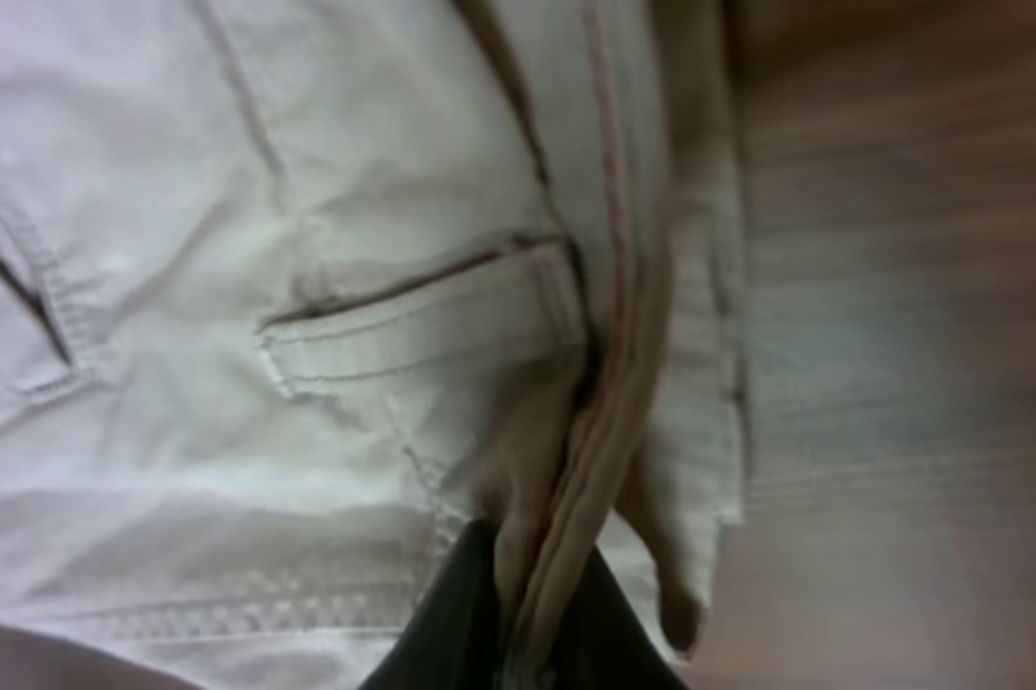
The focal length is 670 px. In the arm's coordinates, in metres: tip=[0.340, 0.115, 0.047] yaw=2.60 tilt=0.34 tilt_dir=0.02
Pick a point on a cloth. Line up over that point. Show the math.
Cloth: at (330, 194)
Spot straight below the gripper: (599, 345)
Gap right in the image ≈ -0.051 m
Gap up in the image ≈ 0.030 m
Image right, in the arm's axes = (cos(yaw), sin(yaw)) = (cos(2.60), sin(2.60)) = (-0.857, 0.516)
Image up, in the arm's axes = (-sin(yaw), cos(yaw)) = (-0.516, -0.857)
Move = gap right * image right + gap up * image up = -0.051 * (-0.857, 0.516) + 0.030 * (-0.516, -0.857) = (0.028, -0.052) m
Goal = tip + move = (0.340, 0.115) + (0.028, -0.052) = (0.368, 0.063) m
Length of the move = sqrt(0.028^2 + (-0.052)^2) = 0.059 m
Lined up before the move (within 0.02 m)? 0.059 >= 0.02, so no
